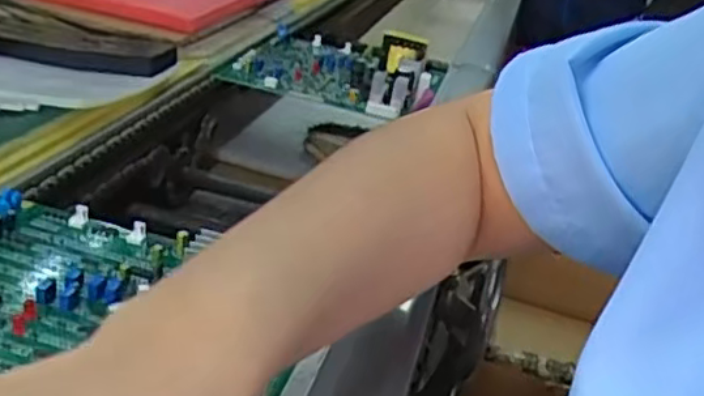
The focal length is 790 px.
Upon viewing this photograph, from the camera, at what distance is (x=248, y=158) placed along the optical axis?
2.582ft

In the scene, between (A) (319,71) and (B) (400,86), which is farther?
(A) (319,71)

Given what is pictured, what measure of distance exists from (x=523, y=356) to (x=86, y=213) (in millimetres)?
328

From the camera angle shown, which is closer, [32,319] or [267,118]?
[32,319]

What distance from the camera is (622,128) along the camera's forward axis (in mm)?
275

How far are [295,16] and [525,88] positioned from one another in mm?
700

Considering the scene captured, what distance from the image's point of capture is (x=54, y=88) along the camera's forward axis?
57.2 cm

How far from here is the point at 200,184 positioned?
0.695 m

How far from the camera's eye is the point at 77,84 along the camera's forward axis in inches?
22.55

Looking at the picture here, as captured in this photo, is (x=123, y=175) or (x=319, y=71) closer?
(x=123, y=175)

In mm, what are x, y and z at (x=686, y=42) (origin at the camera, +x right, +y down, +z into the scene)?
(120, -56, 280)

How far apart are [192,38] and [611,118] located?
1.764 feet

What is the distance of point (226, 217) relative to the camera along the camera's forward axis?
71.1cm

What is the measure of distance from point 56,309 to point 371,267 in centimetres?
16.4

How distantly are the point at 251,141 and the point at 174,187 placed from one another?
0.579ft

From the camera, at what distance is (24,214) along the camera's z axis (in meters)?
0.420

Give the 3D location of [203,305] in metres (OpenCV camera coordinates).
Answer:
(-0.038, 0.027, 0.199)

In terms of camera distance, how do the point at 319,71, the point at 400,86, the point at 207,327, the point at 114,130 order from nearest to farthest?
the point at 207,327, the point at 114,130, the point at 400,86, the point at 319,71

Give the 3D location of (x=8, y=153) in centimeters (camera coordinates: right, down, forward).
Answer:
(-20.0, -2.6, 45.8)

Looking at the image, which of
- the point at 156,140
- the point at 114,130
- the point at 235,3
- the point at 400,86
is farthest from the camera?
the point at 235,3

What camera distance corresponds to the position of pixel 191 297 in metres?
0.201

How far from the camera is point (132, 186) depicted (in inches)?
23.22

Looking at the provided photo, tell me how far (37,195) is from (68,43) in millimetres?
214
